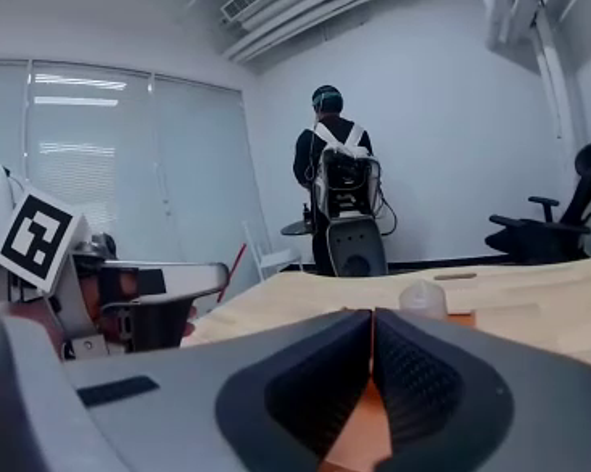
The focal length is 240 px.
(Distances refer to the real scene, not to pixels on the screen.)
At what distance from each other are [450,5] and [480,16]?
0.311 meters

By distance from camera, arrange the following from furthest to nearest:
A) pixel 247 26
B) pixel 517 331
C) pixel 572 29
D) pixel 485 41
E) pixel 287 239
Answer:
1. pixel 287 239
2. pixel 247 26
3. pixel 485 41
4. pixel 572 29
5. pixel 517 331

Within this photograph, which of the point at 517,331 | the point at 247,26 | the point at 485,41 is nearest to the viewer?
the point at 517,331

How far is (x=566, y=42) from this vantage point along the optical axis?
624 mm

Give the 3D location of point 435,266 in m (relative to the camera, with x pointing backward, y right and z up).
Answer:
(-2.038, 1.274, -0.331)

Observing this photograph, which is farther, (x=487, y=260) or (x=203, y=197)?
(x=203, y=197)

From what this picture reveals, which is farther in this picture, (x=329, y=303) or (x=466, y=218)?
(x=466, y=218)

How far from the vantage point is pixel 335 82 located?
7.093 feet

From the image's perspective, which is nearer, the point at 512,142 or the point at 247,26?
the point at 512,142

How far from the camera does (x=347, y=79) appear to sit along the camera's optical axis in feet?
6.815

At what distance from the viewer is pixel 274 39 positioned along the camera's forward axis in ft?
7.056

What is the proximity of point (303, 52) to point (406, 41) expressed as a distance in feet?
3.943

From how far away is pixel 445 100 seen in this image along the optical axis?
1576 millimetres

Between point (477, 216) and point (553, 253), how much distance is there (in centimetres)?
92.6

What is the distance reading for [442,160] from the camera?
1751mm

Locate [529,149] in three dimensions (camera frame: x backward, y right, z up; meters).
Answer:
(-1.257, 1.809, 0.634)

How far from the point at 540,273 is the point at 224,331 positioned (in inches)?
32.67

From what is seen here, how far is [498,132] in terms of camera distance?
138.2 centimetres

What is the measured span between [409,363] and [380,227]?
2336 millimetres

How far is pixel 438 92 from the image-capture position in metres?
1.589

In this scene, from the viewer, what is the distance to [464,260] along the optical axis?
185.1 cm

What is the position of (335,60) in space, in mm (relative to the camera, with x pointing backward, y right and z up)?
(-2095, 321, 1793)

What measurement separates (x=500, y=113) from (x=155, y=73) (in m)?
3.109
